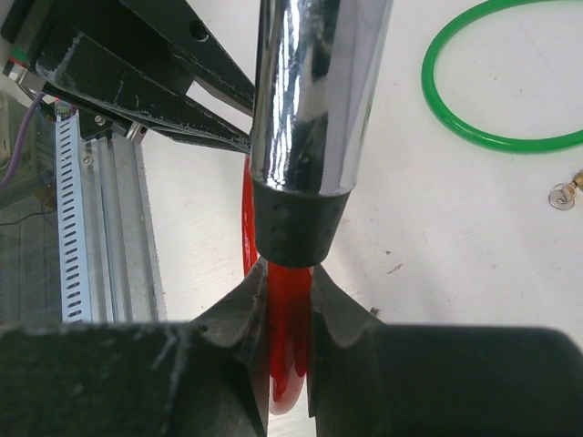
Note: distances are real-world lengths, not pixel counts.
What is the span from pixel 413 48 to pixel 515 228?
22.2cm

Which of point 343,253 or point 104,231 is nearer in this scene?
point 343,253

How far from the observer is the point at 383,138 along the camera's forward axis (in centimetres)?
36.5

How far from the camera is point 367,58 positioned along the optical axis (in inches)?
2.74

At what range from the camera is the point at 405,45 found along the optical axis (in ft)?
1.287

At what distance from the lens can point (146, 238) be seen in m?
0.398

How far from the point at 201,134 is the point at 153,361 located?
15.9 centimetres

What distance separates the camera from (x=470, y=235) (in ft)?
1.044

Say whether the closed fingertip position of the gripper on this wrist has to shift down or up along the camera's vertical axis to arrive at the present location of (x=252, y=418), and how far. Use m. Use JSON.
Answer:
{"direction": "down", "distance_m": 0.024}

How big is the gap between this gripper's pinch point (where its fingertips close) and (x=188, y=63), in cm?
10.2

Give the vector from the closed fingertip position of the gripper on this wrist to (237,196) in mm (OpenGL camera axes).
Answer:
(-59, 44, -236)

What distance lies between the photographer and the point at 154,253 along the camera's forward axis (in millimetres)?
390

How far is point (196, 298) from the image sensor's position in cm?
36.1

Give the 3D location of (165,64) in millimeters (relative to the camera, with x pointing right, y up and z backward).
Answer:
(-63, 78, -174)

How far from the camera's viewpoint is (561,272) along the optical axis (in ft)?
0.961

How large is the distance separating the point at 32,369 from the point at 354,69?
6.7 centimetres

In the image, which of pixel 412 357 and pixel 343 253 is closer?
pixel 412 357

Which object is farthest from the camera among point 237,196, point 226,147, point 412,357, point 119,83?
point 237,196

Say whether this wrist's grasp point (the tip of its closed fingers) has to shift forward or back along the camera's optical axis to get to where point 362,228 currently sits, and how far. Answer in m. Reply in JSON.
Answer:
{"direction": "forward", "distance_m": 0.194}

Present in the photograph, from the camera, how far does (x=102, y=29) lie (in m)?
0.142

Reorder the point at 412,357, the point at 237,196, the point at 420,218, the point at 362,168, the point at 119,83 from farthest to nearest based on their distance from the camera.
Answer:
1. the point at 237,196
2. the point at 362,168
3. the point at 420,218
4. the point at 119,83
5. the point at 412,357

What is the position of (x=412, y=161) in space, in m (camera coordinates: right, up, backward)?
(0.118, 0.059, -0.351)

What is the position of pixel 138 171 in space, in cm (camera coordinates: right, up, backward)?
(-18.7, 6.0, -42.9)

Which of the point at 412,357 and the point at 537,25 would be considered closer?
the point at 412,357

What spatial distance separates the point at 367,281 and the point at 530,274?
13.6 centimetres

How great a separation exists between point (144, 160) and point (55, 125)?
6.99 inches

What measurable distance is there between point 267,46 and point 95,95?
0.100 meters
